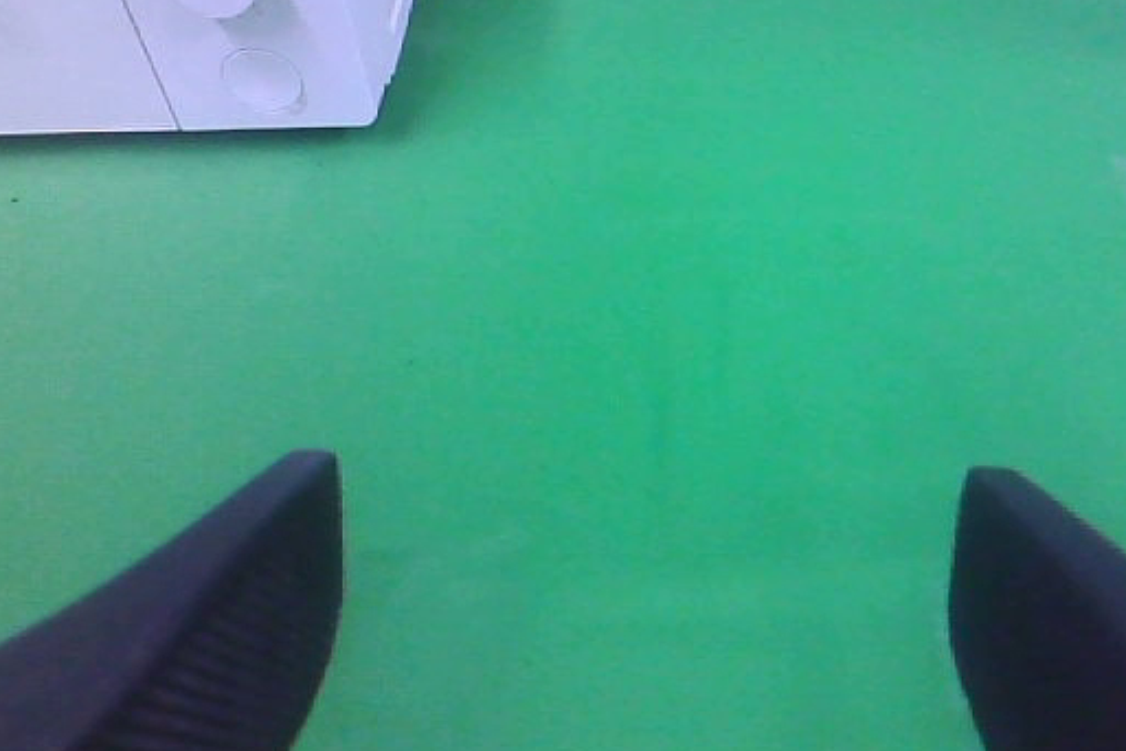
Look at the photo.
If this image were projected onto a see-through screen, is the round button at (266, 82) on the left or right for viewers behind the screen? right
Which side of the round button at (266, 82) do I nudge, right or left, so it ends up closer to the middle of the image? left
